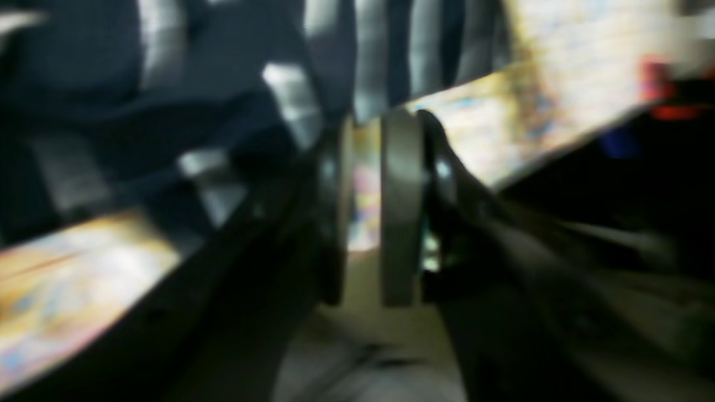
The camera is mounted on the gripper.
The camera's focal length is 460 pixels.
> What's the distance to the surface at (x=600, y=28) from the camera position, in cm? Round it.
The camera is 34 centimetres from the surface at (x=600, y=28).
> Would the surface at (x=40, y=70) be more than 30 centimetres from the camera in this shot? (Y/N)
N
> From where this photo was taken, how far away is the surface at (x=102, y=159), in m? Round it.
Depth: 0.15 metres.
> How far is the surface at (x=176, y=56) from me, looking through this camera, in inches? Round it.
It's about 6 inches away.
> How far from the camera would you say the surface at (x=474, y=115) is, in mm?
It's about 271 millimetres away.
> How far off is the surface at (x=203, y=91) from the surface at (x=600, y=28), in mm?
It comes to 319 millimetres.
